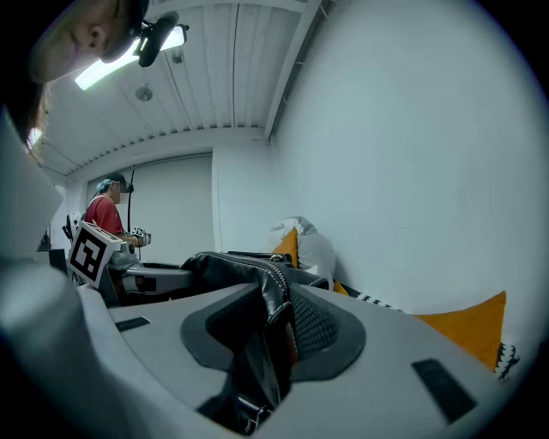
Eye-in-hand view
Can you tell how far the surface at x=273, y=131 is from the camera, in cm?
213.9 centimetres
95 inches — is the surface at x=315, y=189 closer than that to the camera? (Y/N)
Y
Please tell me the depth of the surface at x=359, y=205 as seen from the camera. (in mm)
629 millimetres
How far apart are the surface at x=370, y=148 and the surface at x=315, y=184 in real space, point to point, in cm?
55.0 centimetres
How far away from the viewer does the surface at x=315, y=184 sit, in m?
1.044 metres
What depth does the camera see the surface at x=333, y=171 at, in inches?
32.1 inches
